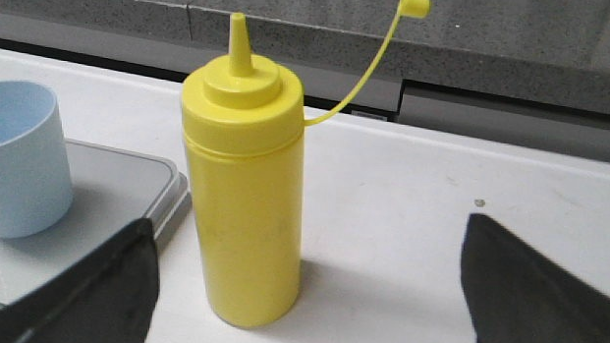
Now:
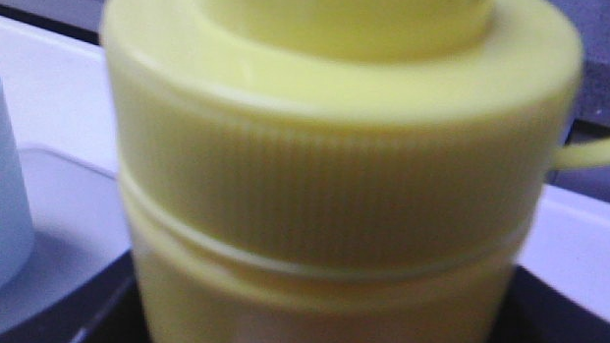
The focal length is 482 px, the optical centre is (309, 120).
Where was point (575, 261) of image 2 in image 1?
[405, 163]
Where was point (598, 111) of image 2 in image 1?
[411, 72]
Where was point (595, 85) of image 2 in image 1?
[406, 57]
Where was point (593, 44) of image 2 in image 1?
[405, 31]
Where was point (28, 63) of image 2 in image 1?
out of view
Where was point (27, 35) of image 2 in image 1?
out of view
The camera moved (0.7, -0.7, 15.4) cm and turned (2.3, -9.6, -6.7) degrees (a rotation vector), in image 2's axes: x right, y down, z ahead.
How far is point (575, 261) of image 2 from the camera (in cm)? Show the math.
In image 1: (405, 163)
Lens distortion: small
Without the rotation = (405, 163) rotated by (-2.3, 9.6, 6.7) degrees = (486, 202)
Shift in x = 486 - 575 = -89 px
Pixels from centre = 486 - 309 = 177 px
Depth = (focal length * move right - pixels from centre * move ahead) / shift = (482 * 0.7 - 177 * 15.4) / (-89) = (337.4 - 2725.8) / (-89) = -2388.4 / (-89) = 26.8 cm
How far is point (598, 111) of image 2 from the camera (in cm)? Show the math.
In image 1: (411, 72)
Lens distortion: small
Without the rotation = (411, 72) rotated by (-2.3, 9.6, 6.7) degrees = (503, 107)
Shift in x = 503 - 598 = -95 px
Pixels from centre = 503 - 309 = 194 px
Depth = (focal length * move right - pixels from centre * move ahead) / shift = (482 * 0.7 - 194 * 15.4) / (-95) = (337.4 - 2987.6) / (-95) = -2650.2 / (-95) = 27.9 cm
